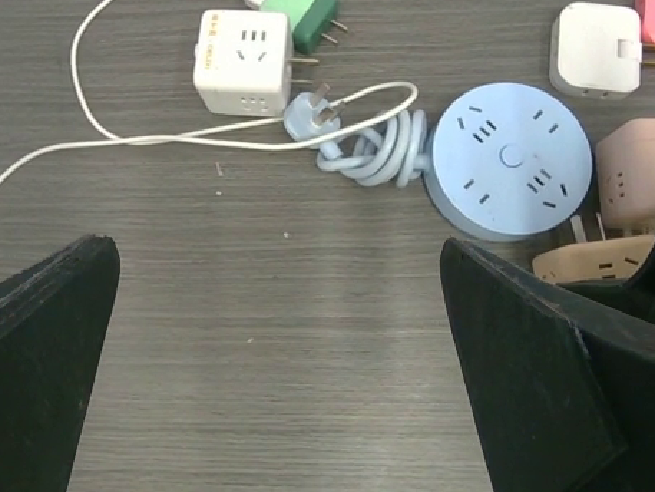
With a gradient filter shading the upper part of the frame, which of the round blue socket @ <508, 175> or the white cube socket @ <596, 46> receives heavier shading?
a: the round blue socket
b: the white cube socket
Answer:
b: the white cube socket
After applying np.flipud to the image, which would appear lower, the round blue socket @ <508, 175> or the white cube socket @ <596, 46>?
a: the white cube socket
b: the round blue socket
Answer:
a: the white cube socket
